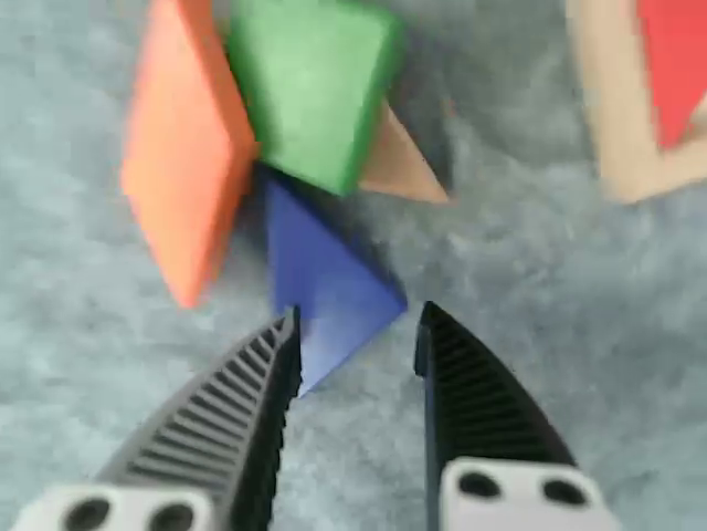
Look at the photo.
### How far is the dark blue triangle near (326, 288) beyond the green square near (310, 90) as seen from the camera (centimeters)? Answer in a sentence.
The dark blue triangle near (326, 288) is farther by 2 centimetres.

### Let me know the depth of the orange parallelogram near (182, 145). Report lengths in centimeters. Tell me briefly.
Depth: 10 centimetres.

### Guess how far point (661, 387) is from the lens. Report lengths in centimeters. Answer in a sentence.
It's roughly 14 centimetres from the lens.

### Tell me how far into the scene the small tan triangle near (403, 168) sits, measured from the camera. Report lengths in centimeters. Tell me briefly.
11 centimetres from the camera.

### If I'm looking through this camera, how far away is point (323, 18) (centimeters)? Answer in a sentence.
It's about 9 centimetres away.

